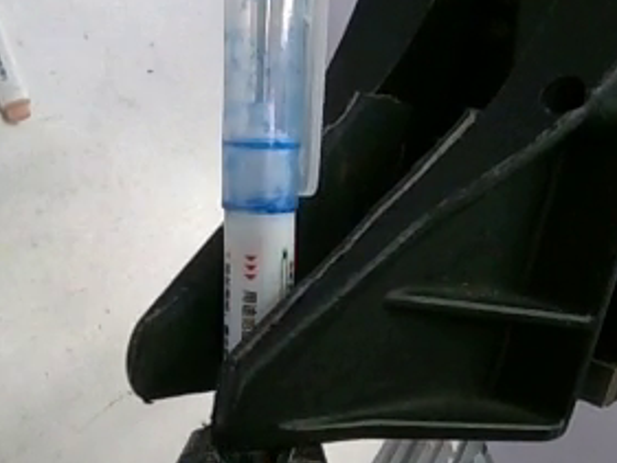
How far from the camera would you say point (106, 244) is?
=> about 43.4 centimetres
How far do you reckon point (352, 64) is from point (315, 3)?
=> about 4.4 centimetres
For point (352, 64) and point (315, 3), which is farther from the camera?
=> point (352, 64)
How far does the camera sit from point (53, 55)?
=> about 44.7 centimetres
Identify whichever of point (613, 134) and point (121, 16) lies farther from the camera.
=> point (121, 16)
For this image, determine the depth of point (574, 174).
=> about 15.4 centimetres
